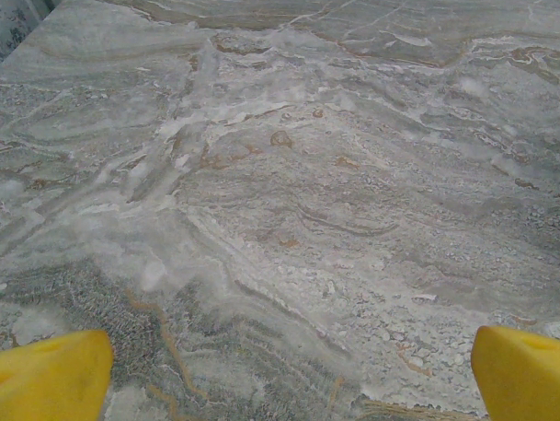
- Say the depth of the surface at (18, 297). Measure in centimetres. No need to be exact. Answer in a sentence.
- The surface at (18, 297) sits 17 centimetres from the camera.
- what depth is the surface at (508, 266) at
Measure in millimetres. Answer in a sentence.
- The z-distance from the camera to the surface at (508, 266) is 164 millimetres.
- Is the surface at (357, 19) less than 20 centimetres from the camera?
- No
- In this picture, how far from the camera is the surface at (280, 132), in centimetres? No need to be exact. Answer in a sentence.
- The surface at (280, 132) has a depth from the camera of 23 centimetres.
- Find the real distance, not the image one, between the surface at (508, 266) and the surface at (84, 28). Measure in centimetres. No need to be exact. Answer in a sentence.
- Taking depth into account, the surface at (508, 266) and the surface at (84, 28) are 38 centimetres apart.
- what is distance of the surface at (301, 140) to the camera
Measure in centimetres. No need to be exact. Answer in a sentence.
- The surface at (301, 140) appears at a camera distance of 22 centimetres.
